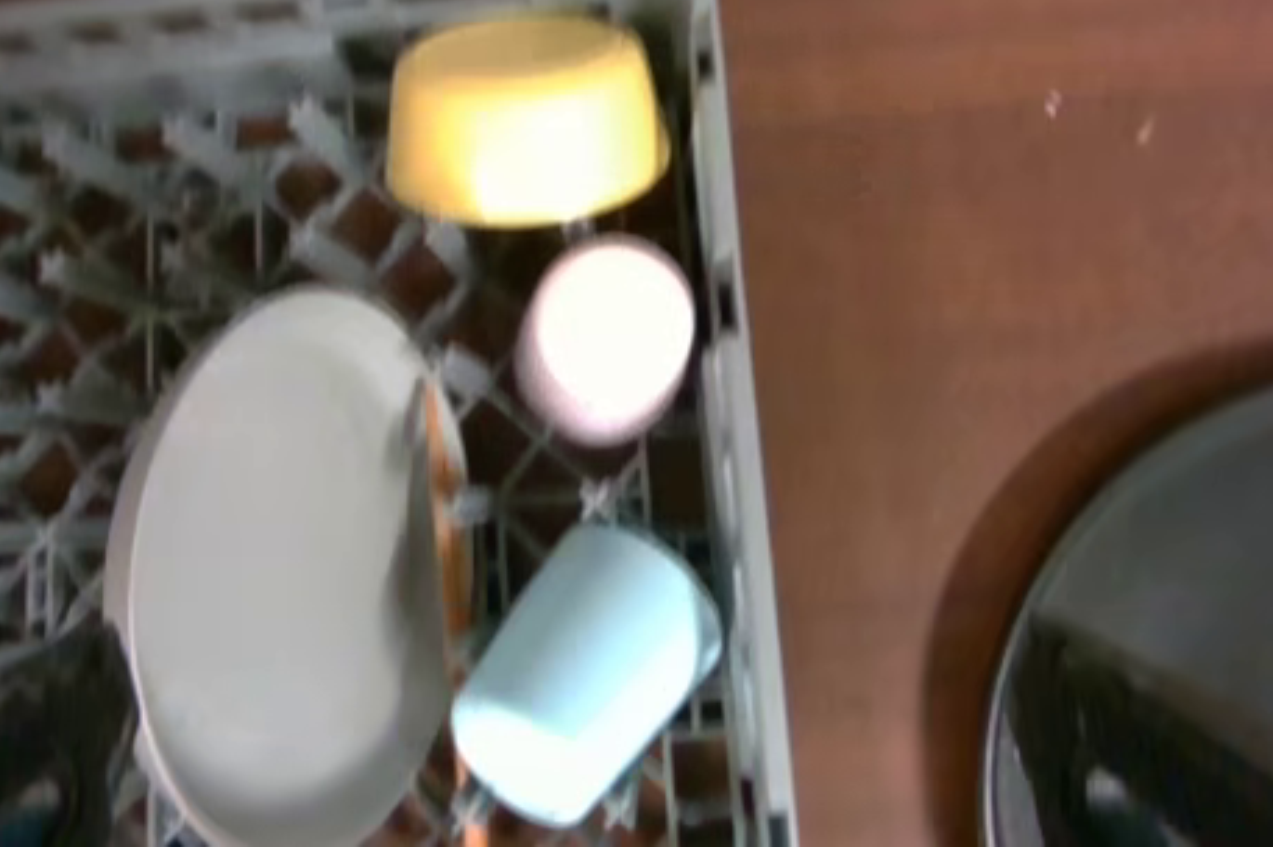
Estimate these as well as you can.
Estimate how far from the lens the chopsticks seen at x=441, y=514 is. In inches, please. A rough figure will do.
14 inches.
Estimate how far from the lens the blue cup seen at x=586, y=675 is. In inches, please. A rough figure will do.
12 inches.
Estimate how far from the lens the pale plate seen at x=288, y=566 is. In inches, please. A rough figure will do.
12 inches.
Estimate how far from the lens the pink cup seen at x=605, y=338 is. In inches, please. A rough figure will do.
12 inches.
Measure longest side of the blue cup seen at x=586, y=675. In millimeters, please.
I'd say 103 millimeters.
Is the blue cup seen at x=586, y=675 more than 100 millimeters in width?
no
